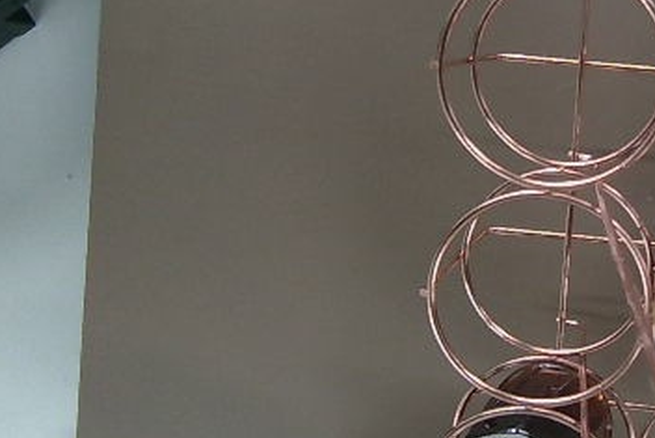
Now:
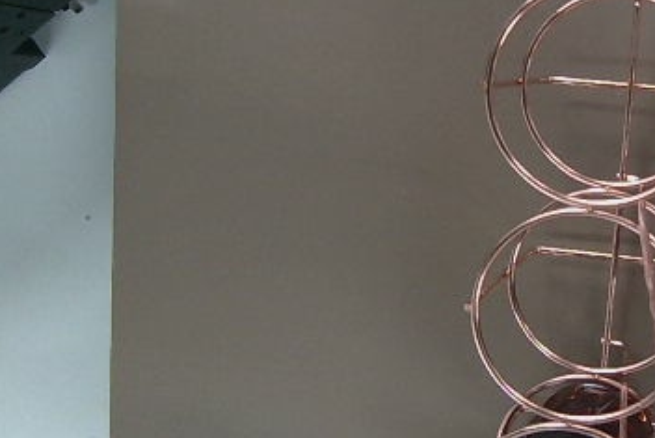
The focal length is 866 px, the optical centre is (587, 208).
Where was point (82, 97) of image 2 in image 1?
[68, 63]
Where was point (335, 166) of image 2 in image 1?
[297, 141]
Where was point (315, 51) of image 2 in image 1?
[282, 34]
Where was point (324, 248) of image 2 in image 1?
[284, 216]
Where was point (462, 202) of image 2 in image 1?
[411, 179]
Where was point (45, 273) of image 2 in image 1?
[27, 225]
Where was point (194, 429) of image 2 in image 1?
[158, 375]
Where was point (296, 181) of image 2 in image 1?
[260, 153]
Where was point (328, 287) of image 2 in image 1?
[286, 252]
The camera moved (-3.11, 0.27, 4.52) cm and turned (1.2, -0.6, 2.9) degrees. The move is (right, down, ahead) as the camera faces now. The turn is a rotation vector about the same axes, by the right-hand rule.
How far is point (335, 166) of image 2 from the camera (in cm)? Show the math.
Same point in image 1: (297, 141)
Lens distortion: small
Corrected for the turn = (297, 141) rotated by (-1.2, 0.6, -2.9) degrees = (305, 174)
Shift in x = 305 - 335 = -30 px
Pixels from centre = 305 - 587 = -282 px
Depth = (focal length * move right - pixels from centre * move ahead) / shift = (866 * (-3.11) - (-282) * 4.52) / (-30) = (-2693.26 - (-1274.64)) / (-30) = -1418.62 / (-30) = 47.3 cm
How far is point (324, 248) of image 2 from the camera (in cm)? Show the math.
Same point in image 1: (284, 216)
Lens distortion: small
Corrected for the turn = (284, 216) rotated by (-1.2, 0.6, -2.9) degrees = (295, 249)
Shift in x = 295 - 324 = -29 px
Pixels from centre = 295 - 587 = -292 px
Depth = (focal length * move right - pixels from centre * move ahead) / shift = (866 * (-3.11) - (-292) * 4.52) / (-29) = (-2693.26 - (-1319.84)) / (-29) = -1373.42 / (-29) = 47.4 cm
